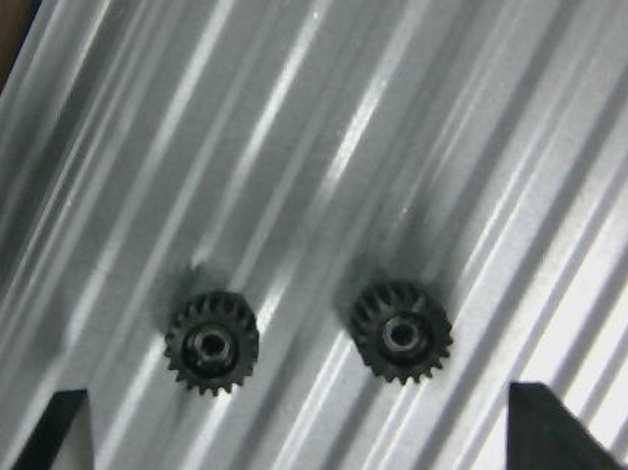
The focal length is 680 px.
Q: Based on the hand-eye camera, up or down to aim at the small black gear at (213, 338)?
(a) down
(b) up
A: b
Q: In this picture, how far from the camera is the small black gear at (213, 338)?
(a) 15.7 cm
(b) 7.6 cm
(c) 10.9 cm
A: a
